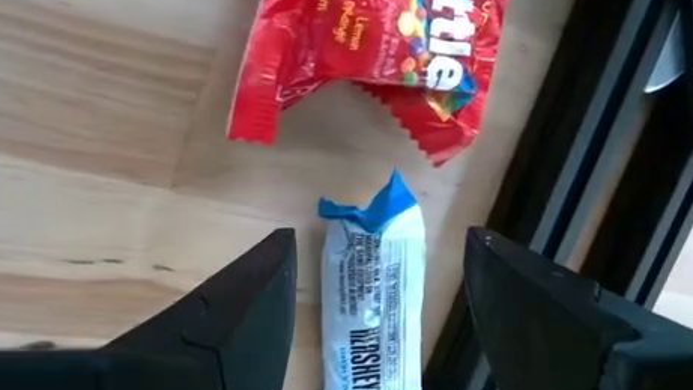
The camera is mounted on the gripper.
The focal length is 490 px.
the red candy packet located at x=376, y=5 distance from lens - 10.8 centimetres
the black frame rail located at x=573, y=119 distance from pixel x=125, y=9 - 12.5 centimetres
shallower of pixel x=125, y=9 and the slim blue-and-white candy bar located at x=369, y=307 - pixel x=125, y=9
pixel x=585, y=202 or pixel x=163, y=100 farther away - pixel x=585, y=202
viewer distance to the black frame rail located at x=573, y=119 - 14.5 centimetres
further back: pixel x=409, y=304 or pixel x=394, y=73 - pixel x=409, y=304
